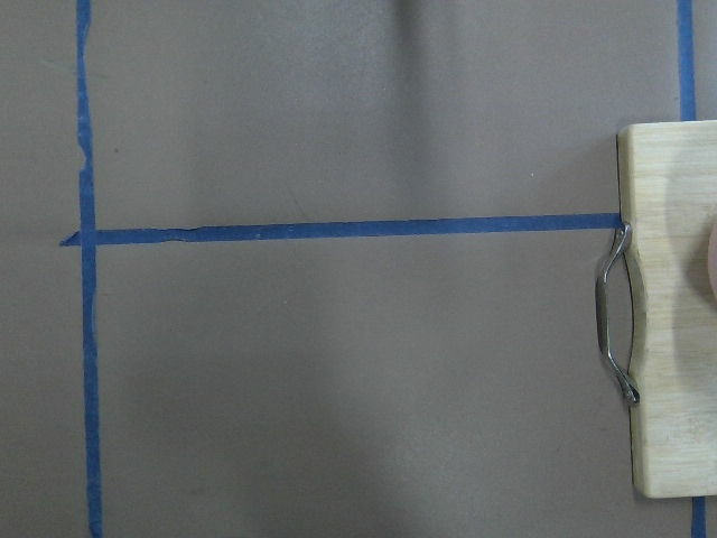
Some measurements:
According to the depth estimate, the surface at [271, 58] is 34.6 centimetres from the camera.
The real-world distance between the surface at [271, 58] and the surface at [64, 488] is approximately 31.9 centimetres.
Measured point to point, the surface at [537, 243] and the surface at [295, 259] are 16.1 centimetres apart.
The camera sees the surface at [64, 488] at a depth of 34.7 centimetres.
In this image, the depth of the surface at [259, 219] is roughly 34.6 centimetres.
